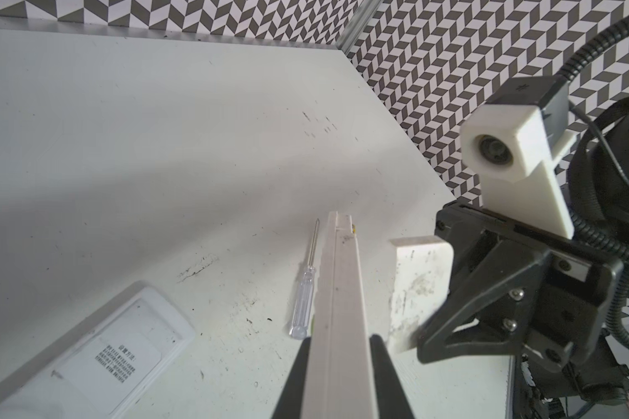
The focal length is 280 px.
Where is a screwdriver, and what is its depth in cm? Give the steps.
Pixel: (303, 305)
Opposite edges: (298, 339), (313, 232)
Span in pixels = √((313 − 298)² + (339 − 232)²) = 108 px
Real span ≈ 12.0 cm
Depth = focal length × real span / span in pixels = 280 × 12.0 / 108 = 31.1 cm
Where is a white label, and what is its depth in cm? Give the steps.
Pixel: (117, 359)
Opposite edges: (88, 341), (135, 387)
Span in pixels = √((135 − 88)² + (387 − 341)²) = 66 px
Real span ≈ 4.2 cm
Depth = focal length × real span / span in pixels = 280 × 4.2 / 66 = 17.8 cm
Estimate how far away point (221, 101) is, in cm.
39.0
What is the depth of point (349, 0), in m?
0.64
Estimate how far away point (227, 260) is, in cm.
28.3
